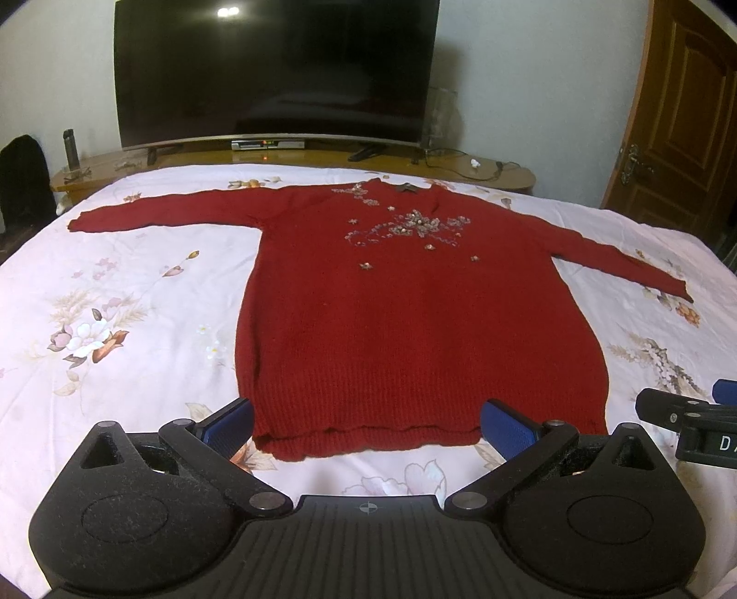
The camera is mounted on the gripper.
Looking at pixel column 128, row 411 and pixel column 306, row 123, the camera sits closer to pixel column 128, row 411.
Looking through the camera, pixel column 78, row 333 is about 11.1 inches away.
The nearer to the camera, of pixel column 272, row 427 and pixel column 369, row 131, is pixel column 272, row 427.
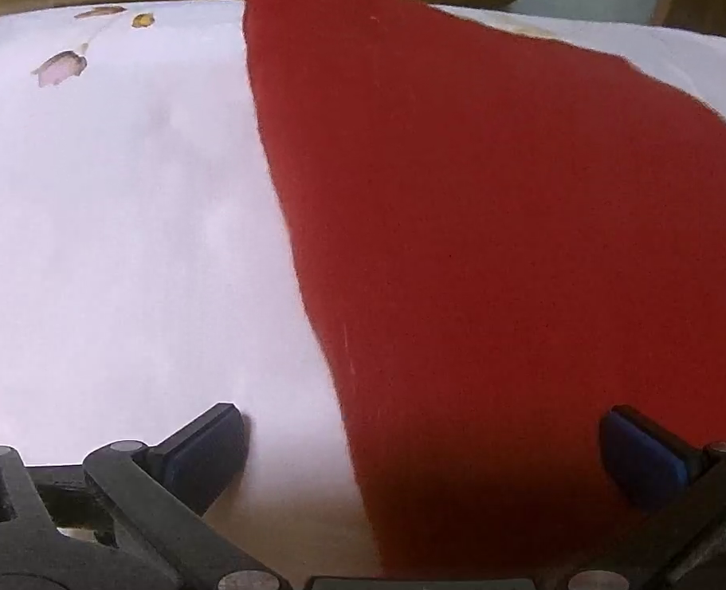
Looking at pixel column 362, row 234 and pixel column 79, row 148, the camera sits closer to pixel column 362, row 234.
Looking through the camera, pixel column 46, row 272 is about 8.5 inches away.
The nearer to the camera, of pixel column 693, row 67 and pixel column 107, row 123, is pixel column 107, row 123.
